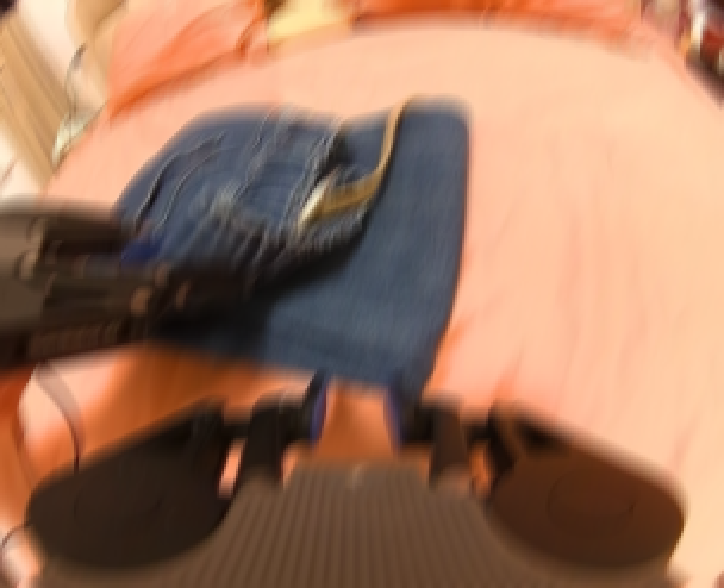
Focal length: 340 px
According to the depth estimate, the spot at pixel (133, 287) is 13 cm from the camera.
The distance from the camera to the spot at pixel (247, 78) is 49 cm.
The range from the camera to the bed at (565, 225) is 21 cm.
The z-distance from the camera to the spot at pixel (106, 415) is 23 cm.
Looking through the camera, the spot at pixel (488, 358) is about 19 cm away.
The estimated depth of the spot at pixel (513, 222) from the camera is 22 cm.
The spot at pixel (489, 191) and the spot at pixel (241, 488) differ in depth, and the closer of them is the spot at pixel (241, 488).
